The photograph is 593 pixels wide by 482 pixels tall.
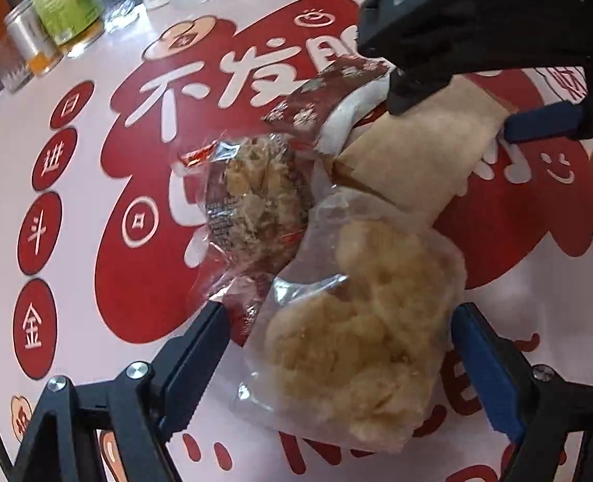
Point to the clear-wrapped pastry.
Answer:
[365,358]

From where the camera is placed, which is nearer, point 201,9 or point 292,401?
point 292,401

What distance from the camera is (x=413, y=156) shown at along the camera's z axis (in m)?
0.140

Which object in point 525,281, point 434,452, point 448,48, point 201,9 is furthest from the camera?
point 201,9

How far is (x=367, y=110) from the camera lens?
0.517ft

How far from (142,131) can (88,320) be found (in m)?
0.124

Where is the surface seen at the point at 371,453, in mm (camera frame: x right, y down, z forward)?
(27, 87, 105)

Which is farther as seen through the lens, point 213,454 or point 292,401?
point 213,454

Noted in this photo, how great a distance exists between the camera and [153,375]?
0.250 feet

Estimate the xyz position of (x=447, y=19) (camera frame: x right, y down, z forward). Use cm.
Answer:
(3.9, -6.0, 6.3)

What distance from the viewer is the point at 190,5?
0.266 m

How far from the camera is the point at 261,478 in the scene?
0.106 m

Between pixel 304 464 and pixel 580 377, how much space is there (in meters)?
0.139

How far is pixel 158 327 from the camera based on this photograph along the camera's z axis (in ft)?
0.447

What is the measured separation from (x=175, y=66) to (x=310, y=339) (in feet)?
0.759

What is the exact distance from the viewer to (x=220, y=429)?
11.6cm

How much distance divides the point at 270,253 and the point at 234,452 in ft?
0.288

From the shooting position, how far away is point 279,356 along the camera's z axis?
0.095 m
